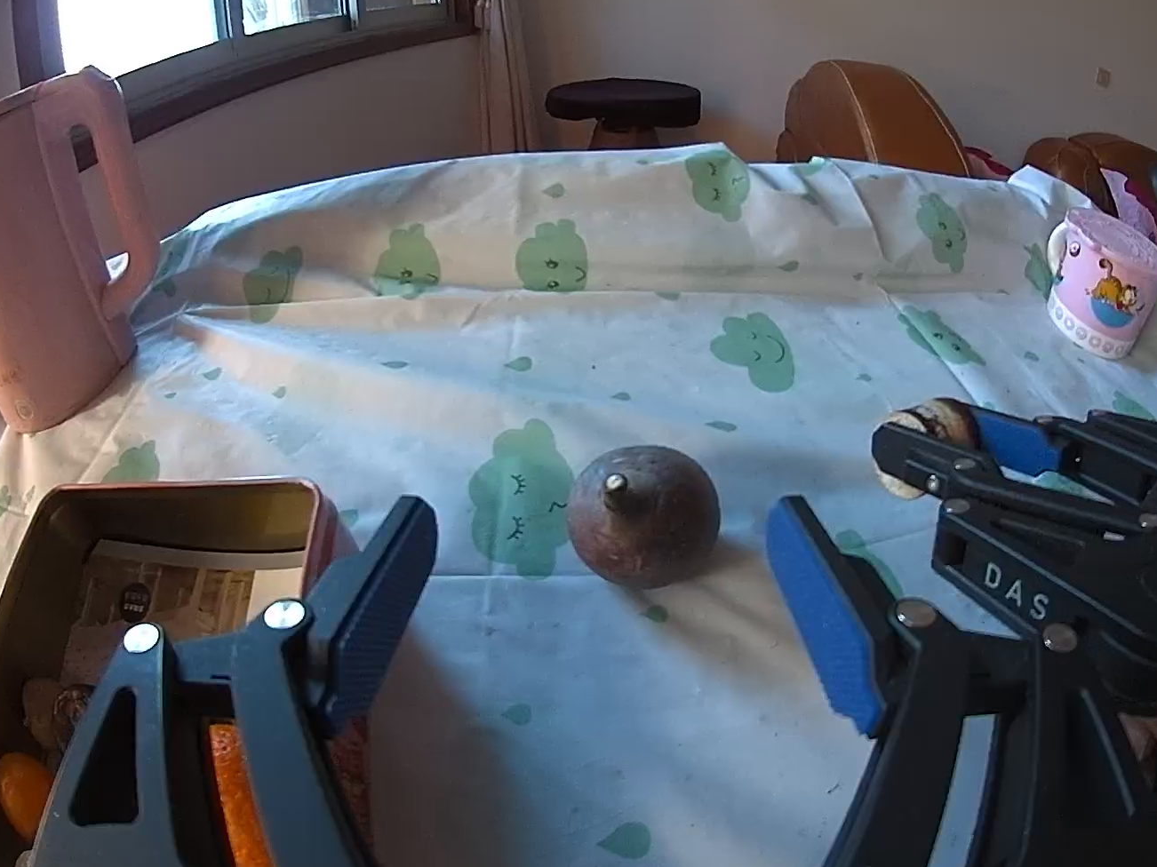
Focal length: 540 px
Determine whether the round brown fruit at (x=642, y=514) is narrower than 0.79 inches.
No.
